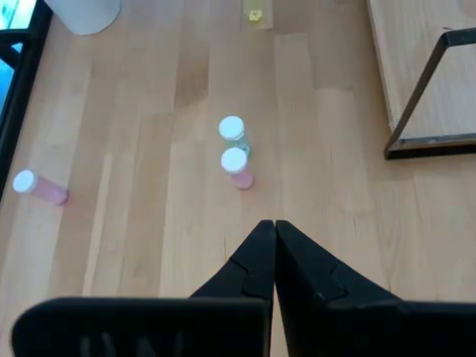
A card covers exactly one half of the image, left or right. Which half must it be if the pink bottle located at (31,183) is showing? right
Would 'it's to the right of the white cap located at (234,160)' be a correct hint for locating the pink bottle located at (31,183) in this photo? no
